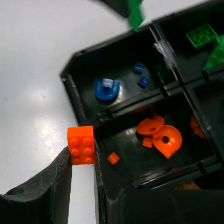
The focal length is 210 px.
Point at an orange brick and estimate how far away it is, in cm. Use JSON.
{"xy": [81, 145], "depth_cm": 13.9}
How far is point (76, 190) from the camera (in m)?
0.379
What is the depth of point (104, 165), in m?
0.110
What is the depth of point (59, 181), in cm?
10.1
